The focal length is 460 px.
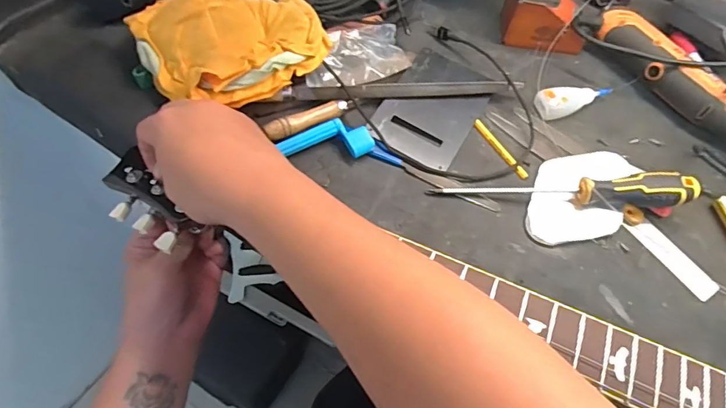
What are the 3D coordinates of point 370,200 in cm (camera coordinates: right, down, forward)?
(0.8, -0.4, 46.2)

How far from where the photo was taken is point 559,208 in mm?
467

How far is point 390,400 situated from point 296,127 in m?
0.30

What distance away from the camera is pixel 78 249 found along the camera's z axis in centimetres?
88.6

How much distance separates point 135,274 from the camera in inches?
16.68

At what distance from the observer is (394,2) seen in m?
0.57

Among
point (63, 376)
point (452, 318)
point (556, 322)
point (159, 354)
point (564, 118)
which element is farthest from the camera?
point (63, 376)

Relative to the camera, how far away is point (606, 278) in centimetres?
43.1

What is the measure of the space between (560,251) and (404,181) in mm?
164

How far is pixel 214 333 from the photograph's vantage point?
0.90 m

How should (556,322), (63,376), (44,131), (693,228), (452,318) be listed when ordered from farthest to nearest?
(63,376) → (44,131) → (693,228) → (556,322) → (452,318)

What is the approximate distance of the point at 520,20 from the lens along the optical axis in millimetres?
553

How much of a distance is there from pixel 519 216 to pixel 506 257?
48mm

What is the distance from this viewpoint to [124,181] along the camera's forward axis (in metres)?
0.43

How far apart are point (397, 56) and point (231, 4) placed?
20.0 cm

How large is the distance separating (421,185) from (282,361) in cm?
64.6

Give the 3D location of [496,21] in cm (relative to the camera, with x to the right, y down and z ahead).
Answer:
(17.3, -23.7, 60.4)

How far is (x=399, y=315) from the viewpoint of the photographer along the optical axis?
0.26m

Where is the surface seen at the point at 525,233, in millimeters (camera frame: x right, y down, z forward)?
(158, 29, 448)

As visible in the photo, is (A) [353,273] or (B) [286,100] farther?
(B) [286,100]

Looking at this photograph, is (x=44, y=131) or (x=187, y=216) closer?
(x=187, y=216)

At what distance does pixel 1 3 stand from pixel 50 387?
2.624ft

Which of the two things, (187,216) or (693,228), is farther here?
(693,228)
